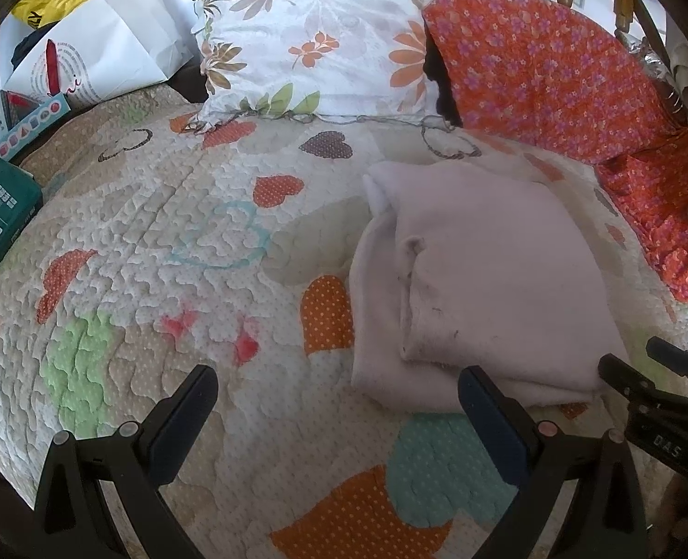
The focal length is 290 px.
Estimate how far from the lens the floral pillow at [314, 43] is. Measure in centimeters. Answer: 34.1 centimetres
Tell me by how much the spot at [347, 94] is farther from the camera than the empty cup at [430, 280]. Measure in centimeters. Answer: This photo doesn't show any empty cup.
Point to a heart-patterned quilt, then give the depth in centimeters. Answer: [157, 232], 23.3 centimetres
